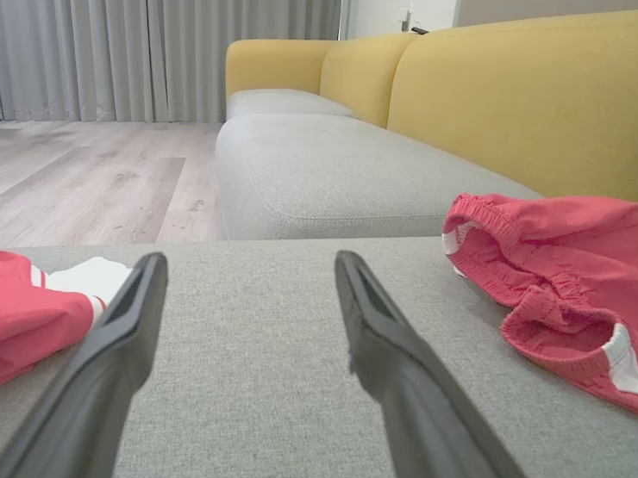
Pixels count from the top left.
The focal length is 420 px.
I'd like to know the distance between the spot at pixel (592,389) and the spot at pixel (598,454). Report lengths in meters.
0.047 meters

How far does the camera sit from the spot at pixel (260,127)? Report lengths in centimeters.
127.8 centimeters

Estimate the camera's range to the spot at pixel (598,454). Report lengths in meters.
0.242 meters

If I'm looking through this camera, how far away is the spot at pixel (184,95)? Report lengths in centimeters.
343.1 centimeters

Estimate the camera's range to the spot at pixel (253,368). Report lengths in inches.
10.5 inches

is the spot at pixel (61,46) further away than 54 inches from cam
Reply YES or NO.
YES

